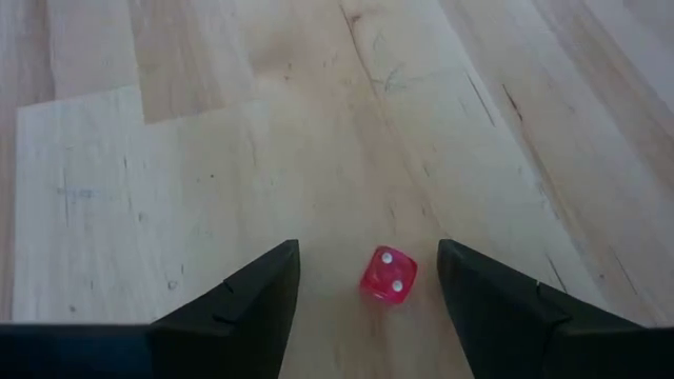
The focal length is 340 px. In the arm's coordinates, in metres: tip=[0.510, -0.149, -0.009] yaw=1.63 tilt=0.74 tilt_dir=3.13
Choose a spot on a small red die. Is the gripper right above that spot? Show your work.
Small red die: pixel (387, 280)
Spot straight below the gripper: (371, 252)
Error right in the picture ≈ 0.003 m
Error up in the picture ≈ -0.010 m
Picture right, in the arm's axes = (cos(yaw), sin(yaw)) = (cos(1.63), sin(1.63)) = (-0.059, 0.998)
Picture up, in the arm's axes = (-sin(yaw), cos(yaw)) = (-0.998, -0.059)
Move = error right × picture right + error up × picture up = 0.003 × (-0.059, 0.998) + (-0.010) × (-0.998, -0.059) = (0.010, 0.004) m
New position = tip + move = (0.510, -0.149) + (0.010, 0.004) = (0.520, -0.145) m
Distance to move = √(0.010² + 0.004²) = 0.011 m
Lined up (within 0.02 m)? 0.011 < 0.02, so yes
